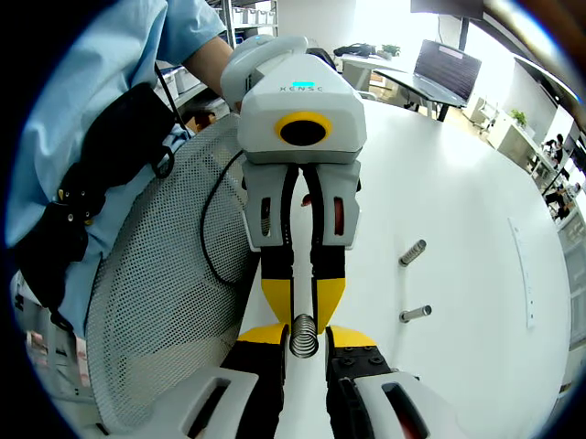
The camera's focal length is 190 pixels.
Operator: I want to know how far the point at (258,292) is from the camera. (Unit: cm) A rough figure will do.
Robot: It's roughly 24 centimetres from the lens.
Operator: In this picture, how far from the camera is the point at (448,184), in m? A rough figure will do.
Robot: Maybe 0.34 metres.
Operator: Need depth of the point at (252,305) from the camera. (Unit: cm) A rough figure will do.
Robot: Around 23 centimetres.
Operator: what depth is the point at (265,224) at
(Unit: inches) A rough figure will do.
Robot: Roughly 5 inches from the viewpoint.
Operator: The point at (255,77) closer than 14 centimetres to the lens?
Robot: yes
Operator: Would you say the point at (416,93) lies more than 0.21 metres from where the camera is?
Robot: yes
